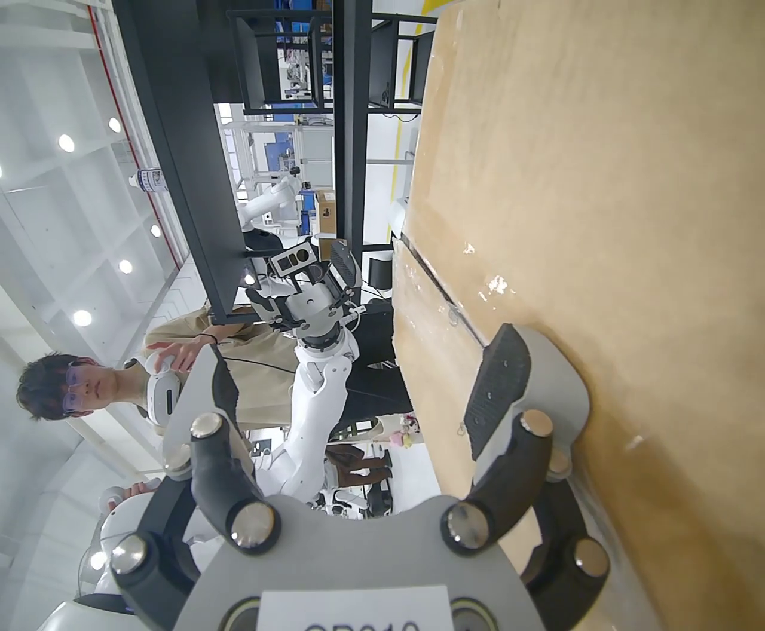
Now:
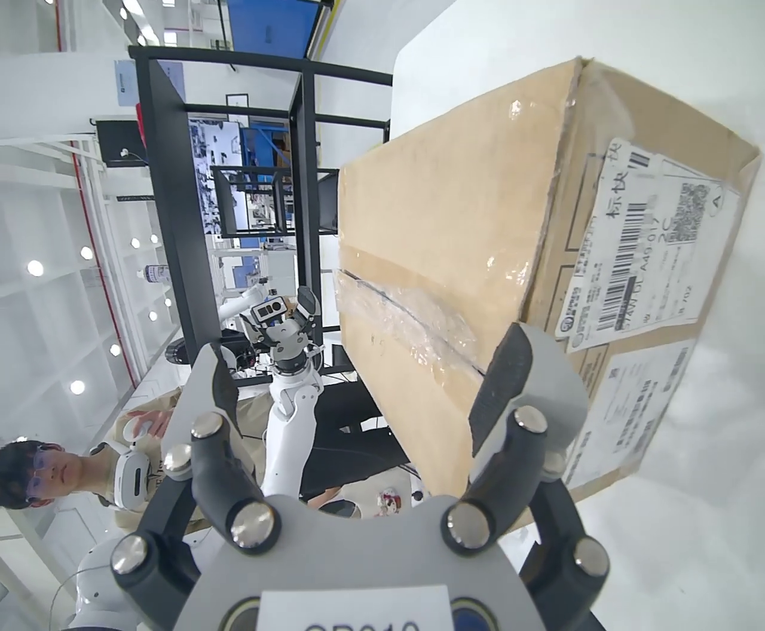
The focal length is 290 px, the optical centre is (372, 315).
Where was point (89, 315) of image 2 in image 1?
[126, 193]
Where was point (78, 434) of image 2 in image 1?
[132, 309]
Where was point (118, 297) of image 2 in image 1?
[152, 175]
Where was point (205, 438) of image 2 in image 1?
on the gripper
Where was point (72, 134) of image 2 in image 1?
out of view
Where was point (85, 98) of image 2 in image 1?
out of view
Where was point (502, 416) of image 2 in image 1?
on the gripper
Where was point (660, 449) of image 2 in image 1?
out of view
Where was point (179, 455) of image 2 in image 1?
on the gripper
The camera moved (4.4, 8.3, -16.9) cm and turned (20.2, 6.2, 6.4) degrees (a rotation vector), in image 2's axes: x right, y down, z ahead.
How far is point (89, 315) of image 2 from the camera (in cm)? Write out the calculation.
Match in image 1: (126, 193)
Lens distortion: too large to triangulate
Estimated depth ≈ 435.3 cm
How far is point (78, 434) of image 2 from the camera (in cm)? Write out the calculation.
Match in image 1: (132, 309)
Lens distortion: too large to triangulate
Estimated depth ≈ 393.6 cm
